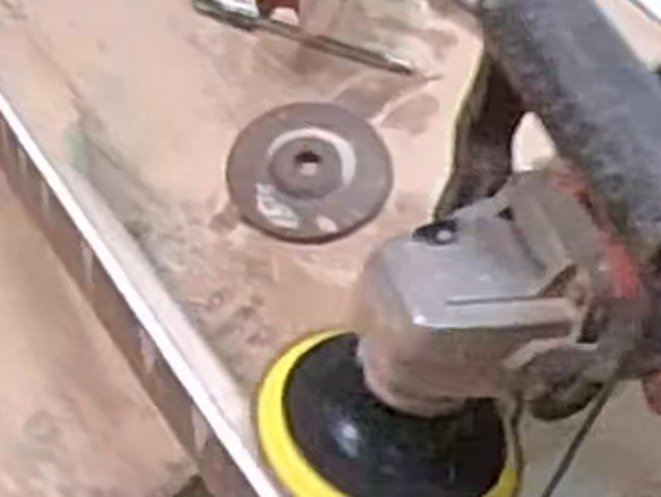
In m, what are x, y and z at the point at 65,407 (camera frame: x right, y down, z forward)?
(-0.127, 0.075, 0.629)

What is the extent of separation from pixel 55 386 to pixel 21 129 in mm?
125

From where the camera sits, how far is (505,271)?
0.407m

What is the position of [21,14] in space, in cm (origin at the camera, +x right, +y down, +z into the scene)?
(-18.5, -14.0, 76.3)

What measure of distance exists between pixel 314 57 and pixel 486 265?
352 mm

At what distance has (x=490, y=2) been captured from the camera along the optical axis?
409mm

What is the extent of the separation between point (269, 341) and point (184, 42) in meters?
0.208

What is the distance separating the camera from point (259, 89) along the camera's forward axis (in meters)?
0.729

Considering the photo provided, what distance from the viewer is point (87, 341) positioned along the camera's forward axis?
2.107 ft

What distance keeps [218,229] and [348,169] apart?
0.253 feet

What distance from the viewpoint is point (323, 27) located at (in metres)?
0.753

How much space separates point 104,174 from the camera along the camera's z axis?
70.0cm

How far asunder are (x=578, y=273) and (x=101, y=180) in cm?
36.6

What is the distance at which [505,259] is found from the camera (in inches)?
16.16

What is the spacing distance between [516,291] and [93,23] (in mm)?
439

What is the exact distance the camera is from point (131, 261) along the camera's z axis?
55.1 cm

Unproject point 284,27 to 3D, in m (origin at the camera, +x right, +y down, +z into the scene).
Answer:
(-0.027, -0.130, 0.746)

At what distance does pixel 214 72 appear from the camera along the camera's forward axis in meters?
0.743
